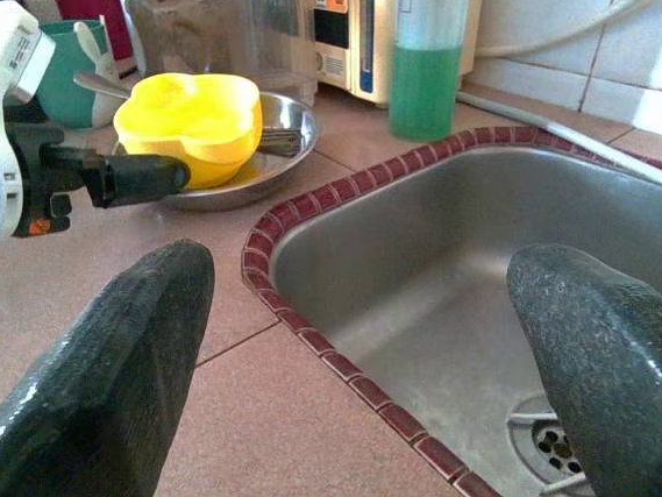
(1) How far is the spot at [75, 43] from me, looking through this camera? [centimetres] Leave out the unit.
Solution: 41.8
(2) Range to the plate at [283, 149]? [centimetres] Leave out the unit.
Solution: 35.6
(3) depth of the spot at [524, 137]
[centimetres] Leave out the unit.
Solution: 43.6
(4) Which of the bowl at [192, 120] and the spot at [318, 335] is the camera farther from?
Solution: bowl at [192, 120]
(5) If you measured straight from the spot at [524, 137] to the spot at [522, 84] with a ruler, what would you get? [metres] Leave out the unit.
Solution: 0.109
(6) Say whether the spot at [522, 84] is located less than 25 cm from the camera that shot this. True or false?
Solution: false
